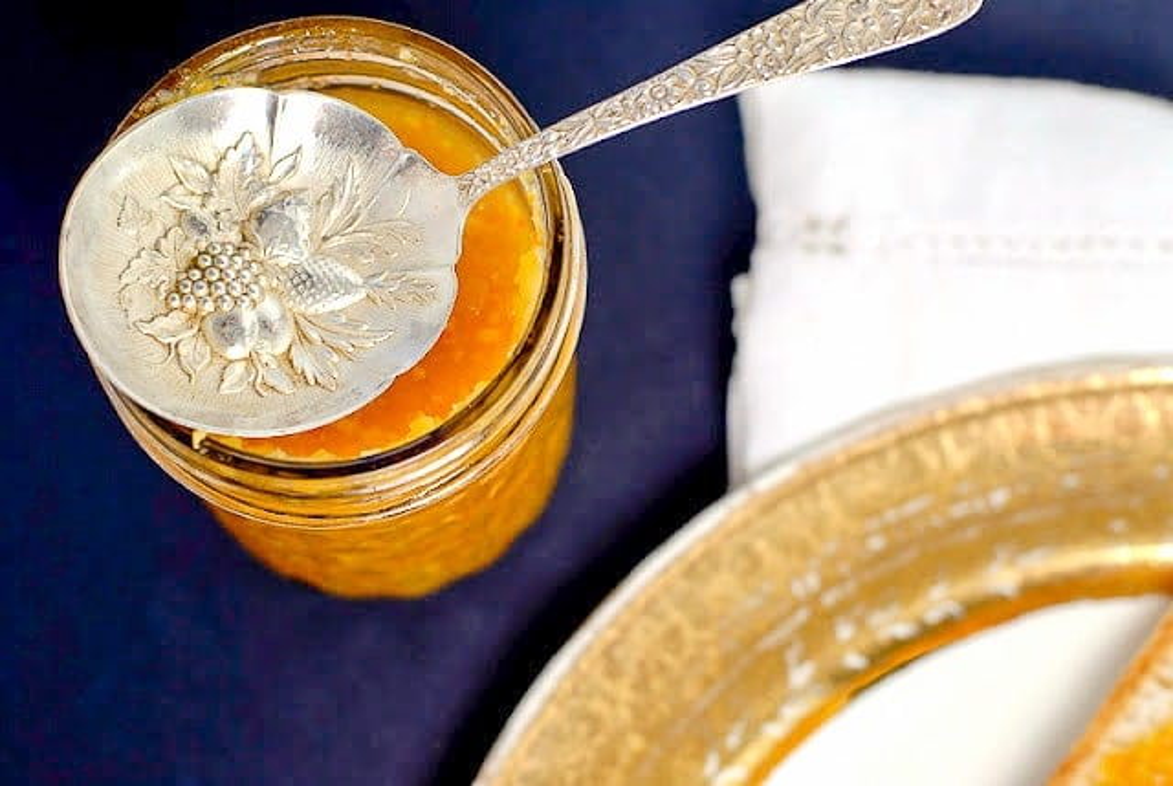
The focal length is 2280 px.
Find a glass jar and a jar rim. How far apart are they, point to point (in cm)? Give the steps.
Glass jar: pixel (446, 462), depth ≈ 32.3 cm
Jar rim: pixel (504, 382), depth ≈ 32.3 cm
Difference in the image plane ≈ 1.4 cm
Depth difference = 32.3 - 32.3 = 0.0 cm
Distance = √(difference in the image plane² + depth difference²) = √(1.4² + 0.0²) = 1.4 cm
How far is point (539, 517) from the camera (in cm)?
38.2
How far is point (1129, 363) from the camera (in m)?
0.366
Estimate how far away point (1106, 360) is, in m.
0.368
